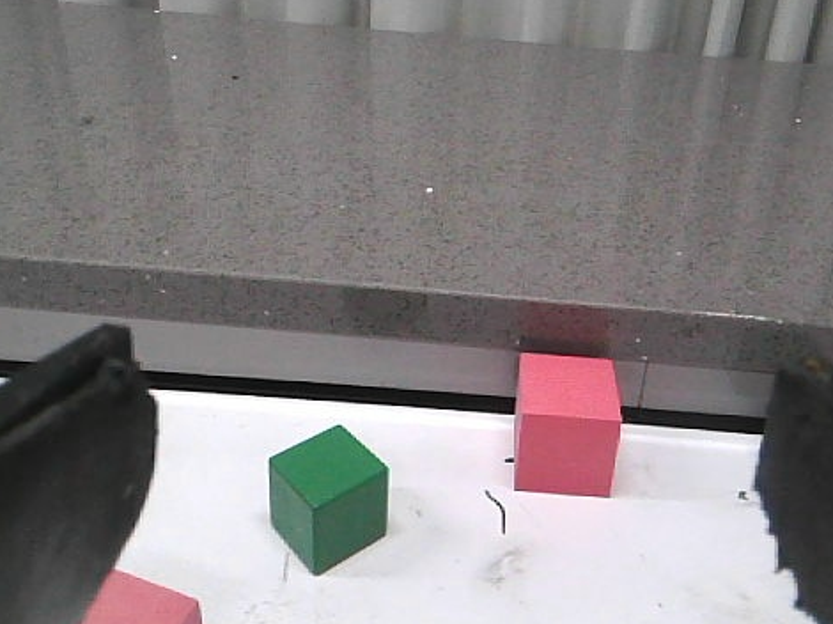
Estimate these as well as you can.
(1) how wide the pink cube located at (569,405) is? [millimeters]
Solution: Approximately 60 millimeters
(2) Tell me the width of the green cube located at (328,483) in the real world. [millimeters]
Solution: Approximately 72 millimeters
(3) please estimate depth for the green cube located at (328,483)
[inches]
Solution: Approximately 18.2 inches
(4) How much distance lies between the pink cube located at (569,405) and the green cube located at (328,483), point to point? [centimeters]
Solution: Approximately 14.7 centimeters
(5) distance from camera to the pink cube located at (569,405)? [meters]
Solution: Approximately 0.516 meters
